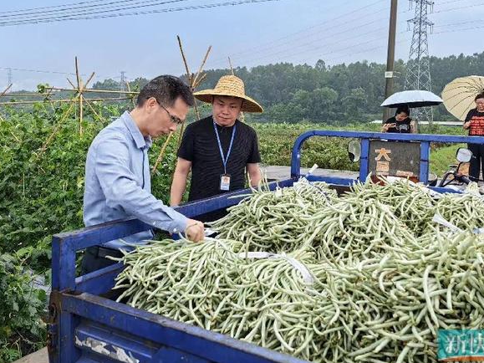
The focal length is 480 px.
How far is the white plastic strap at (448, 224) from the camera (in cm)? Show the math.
Edges: (435, 214), (460, 231)
Real size ~ 13.1 cm
Size in pixels = sqrt((460 - 435)**2 + (231 - 214)**2) = 30 px
Depth = focal length * real size / size in pixels = 480 * 13.1 / 30 = 209.6 cm
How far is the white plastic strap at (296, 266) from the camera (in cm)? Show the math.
Edges: (277, 254), (313, 284)
Real size ~ 18.7 cm
Size in pixels = sqrt((313 - 277)**2 + (284 - 254)**2) = 47 px
Depth = focal length * real size / size in pixels = 480 * 18.7 / 47 = 191.0 cm
